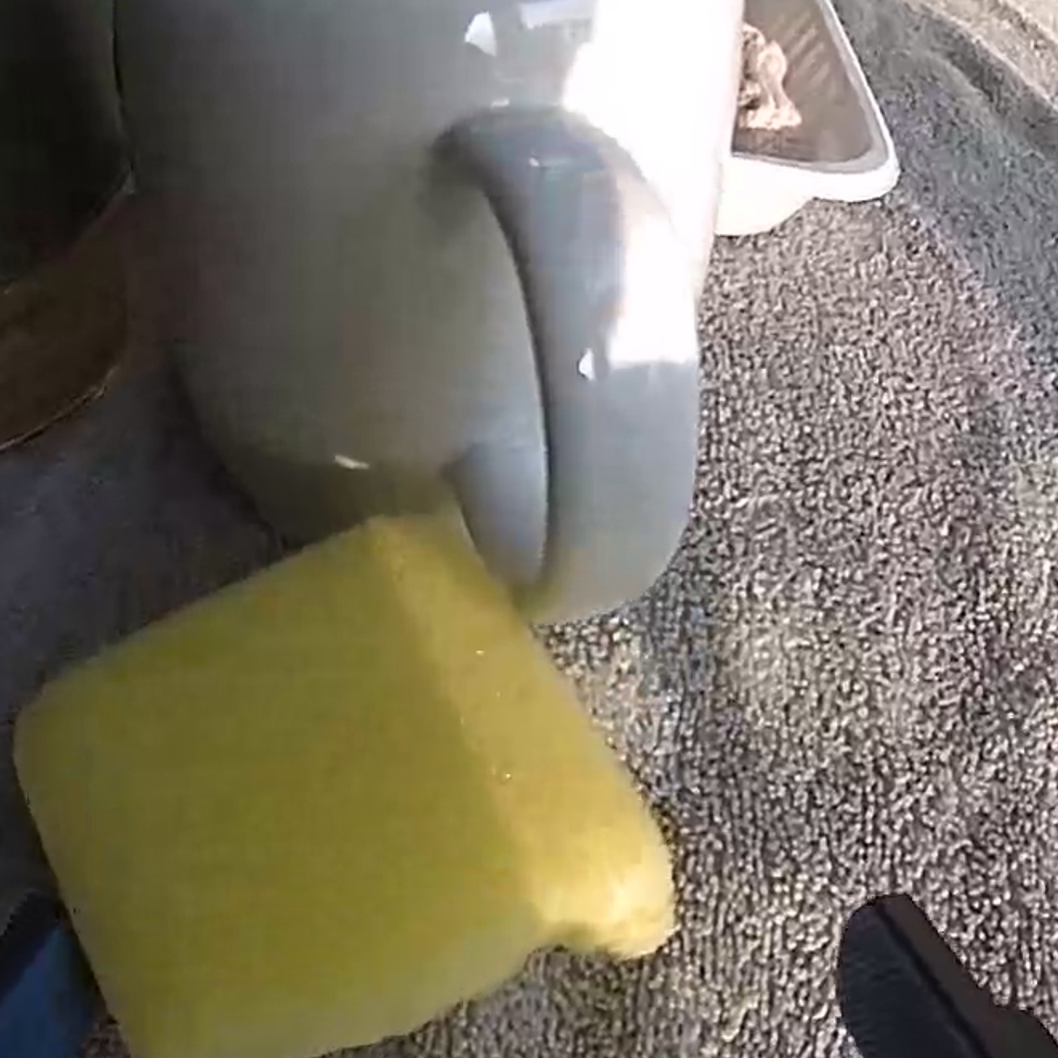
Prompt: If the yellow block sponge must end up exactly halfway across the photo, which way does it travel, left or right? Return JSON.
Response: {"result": "right"}

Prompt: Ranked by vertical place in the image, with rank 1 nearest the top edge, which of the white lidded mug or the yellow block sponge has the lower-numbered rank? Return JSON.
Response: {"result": "the white lidded mug"}

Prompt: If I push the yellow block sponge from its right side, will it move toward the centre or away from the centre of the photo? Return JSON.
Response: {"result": "away from the centre"}

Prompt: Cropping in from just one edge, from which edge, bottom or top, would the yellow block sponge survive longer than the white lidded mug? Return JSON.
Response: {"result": "top"}

